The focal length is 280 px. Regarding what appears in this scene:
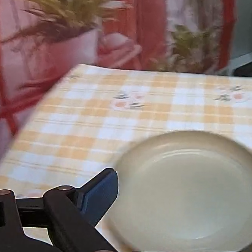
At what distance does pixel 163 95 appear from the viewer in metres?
0.519

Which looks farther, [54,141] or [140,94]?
[140,94]

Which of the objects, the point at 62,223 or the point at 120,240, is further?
the point at 120,240

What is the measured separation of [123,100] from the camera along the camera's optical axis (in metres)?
0.520

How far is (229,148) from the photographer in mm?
359

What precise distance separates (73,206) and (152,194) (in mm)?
257

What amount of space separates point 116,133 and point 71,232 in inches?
14.59

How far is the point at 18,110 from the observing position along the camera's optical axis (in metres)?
0.643

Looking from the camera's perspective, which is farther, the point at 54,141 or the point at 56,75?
the point at 56,75

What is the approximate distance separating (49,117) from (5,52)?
19.2cm

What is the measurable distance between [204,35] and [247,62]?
724 mm

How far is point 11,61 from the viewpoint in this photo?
57.7 cm

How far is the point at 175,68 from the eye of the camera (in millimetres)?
951

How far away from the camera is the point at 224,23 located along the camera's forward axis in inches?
39.31

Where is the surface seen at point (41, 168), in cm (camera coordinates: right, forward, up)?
(-12.6, 40.5, -6.2)

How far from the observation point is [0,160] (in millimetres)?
649

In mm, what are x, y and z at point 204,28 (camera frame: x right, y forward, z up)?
(274, 950, 352)
